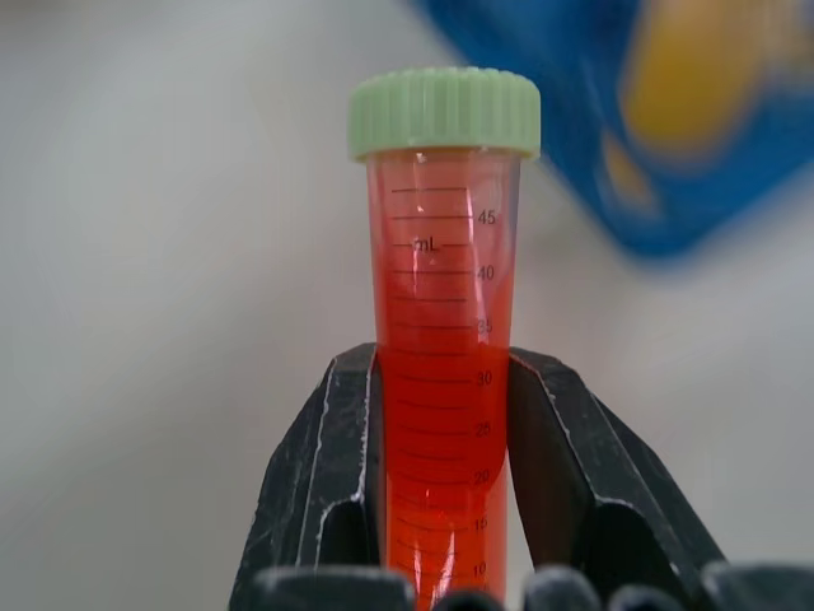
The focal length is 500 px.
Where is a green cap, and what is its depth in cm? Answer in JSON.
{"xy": [445, 111], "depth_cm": 7.5}
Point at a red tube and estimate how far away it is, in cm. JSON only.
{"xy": [443, 381], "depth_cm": 8.5}
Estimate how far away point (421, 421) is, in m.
0.087
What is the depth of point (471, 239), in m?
0.081
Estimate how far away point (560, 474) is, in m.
0.065
